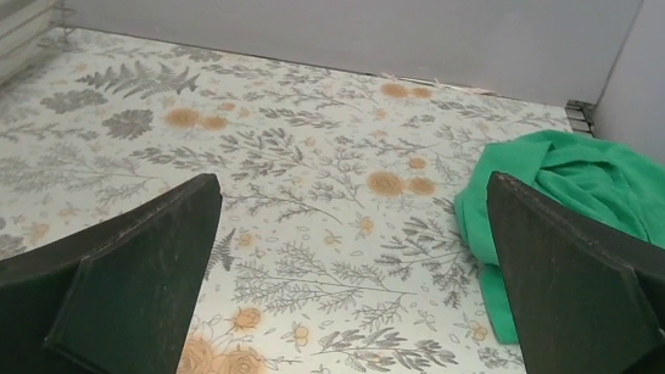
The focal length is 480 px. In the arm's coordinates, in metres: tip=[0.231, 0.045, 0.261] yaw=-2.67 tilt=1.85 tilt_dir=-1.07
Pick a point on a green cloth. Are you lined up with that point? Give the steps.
Green cloth: at (596, 177)
Spot straight below the gripper: below the image
Gap right in the image ≈ 0.237 m
Gap up in the image ≈ 0.224 m
Image right, in the arm's axes = (cos(yaw), sin(yaw)) = (cos(-2.67), sin(-2.67)) = (-0.891, -0.454)
Image up, in the arm's axes = (-sin(yaw), cos(yaw)) = (0.454, -0.891)
Move = gap right × image right + gap up × image up = 0.237 × (-0.891, -0.454) + 0.224 × (0.454, -0.891) = (-0.109, -0.307) m
Goal = tip + move = (0.231, 0.045) + (-0.109, -0.307) = (0.122, -0.262) m
Distance to move = √((-0.109)² + (-0.307)²) = 0.326 m
Lined up (within 0.02 m)? 0.326 ≥ 0.02, so no
